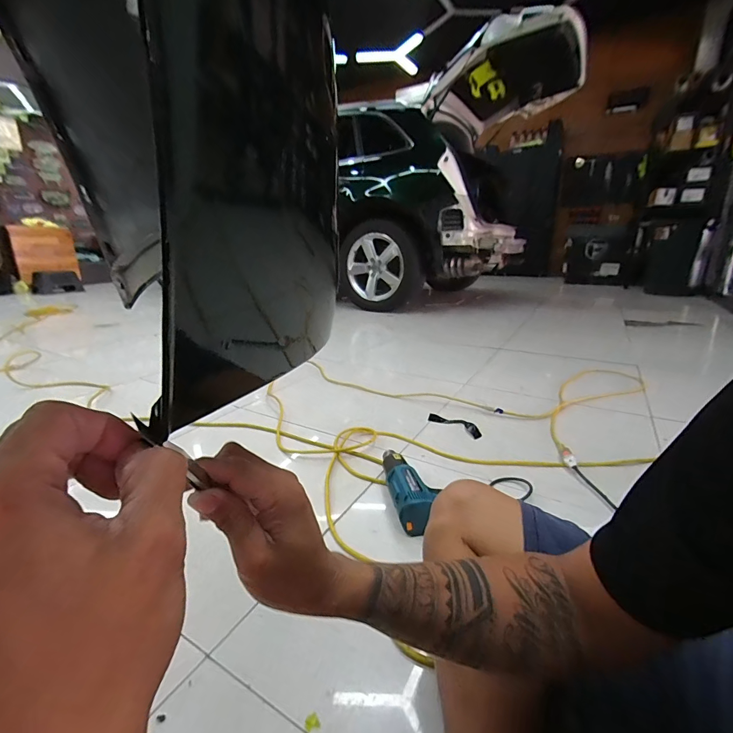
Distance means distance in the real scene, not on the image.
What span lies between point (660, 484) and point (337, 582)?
24.0cm

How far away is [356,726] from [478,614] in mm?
311

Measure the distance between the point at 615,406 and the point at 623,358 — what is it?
0.700 meters

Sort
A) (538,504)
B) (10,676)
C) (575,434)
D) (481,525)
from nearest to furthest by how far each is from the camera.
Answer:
(10,676), (481,525), (538,504), (575,434)

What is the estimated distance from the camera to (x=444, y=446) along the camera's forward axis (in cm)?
105.3

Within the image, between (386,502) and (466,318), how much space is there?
2194mm

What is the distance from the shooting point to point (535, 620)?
0.907 feet

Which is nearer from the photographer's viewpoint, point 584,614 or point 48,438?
point 48,438

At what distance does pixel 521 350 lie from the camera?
1.991 metres

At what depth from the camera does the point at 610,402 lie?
1309 millimetres

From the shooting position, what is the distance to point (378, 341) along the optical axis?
2.308 meters

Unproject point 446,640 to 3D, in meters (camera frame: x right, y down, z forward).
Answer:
(0.056, 0.192, 0.266)

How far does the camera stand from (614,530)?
0.287m

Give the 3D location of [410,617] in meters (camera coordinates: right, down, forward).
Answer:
(0.030, 0.173, 0.262)

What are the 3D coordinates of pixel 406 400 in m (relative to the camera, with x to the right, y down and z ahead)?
(0.144, 0.121, 1.362)

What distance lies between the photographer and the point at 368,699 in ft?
1.543

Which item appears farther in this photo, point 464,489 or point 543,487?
point 543,487

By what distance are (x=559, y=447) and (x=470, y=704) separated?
2.608 feet

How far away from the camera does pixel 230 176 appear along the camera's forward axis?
455mm

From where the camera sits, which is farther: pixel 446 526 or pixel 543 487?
pixel 543 487

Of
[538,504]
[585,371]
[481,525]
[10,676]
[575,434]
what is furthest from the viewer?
[585,371]

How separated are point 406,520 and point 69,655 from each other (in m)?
0.679

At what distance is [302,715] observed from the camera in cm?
45.3
